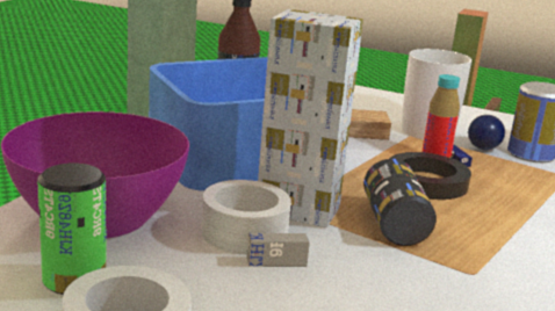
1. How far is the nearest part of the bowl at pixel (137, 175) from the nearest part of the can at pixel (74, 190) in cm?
1.2 centimetres
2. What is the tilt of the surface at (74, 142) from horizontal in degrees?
68 degrees
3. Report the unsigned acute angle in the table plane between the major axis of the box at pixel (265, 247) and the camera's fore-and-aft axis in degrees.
79 degrees
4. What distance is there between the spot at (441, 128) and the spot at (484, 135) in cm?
11.3 centimetres
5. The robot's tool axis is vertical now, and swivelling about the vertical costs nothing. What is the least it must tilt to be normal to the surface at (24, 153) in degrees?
69 degrees
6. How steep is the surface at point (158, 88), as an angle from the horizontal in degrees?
90 degrees
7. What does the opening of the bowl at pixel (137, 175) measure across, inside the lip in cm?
21.6 centimetres
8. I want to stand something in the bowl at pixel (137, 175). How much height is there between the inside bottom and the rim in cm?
9.6 centimetres
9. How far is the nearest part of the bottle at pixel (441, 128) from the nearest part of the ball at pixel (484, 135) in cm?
6.7 centimetres
